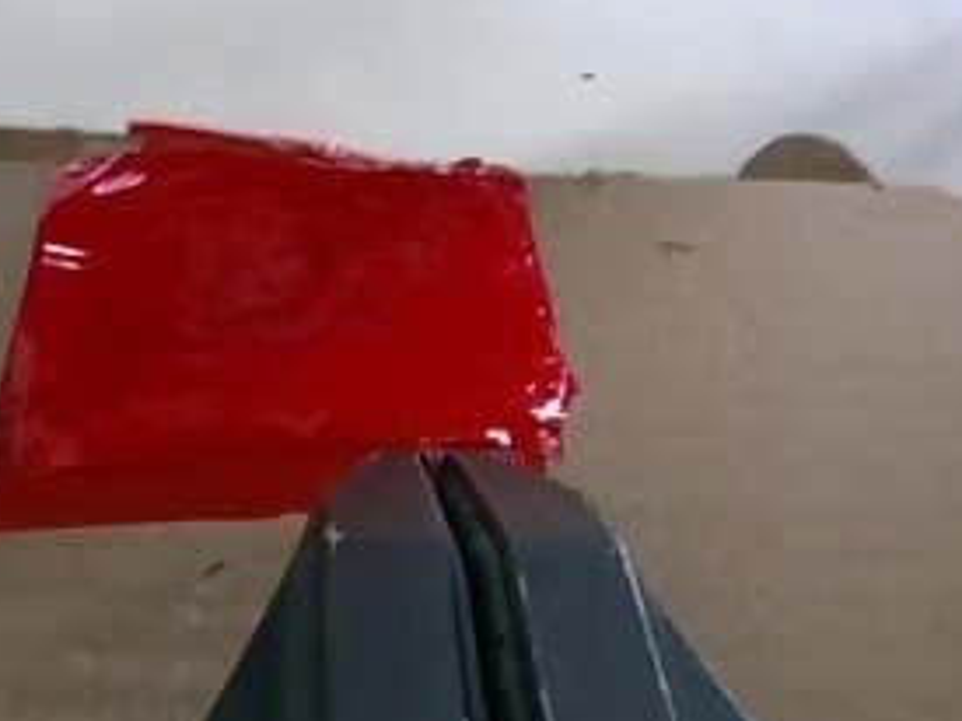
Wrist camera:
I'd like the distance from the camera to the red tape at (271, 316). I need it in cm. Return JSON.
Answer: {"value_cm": 12}
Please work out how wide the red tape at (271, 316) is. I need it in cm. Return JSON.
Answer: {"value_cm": 5}
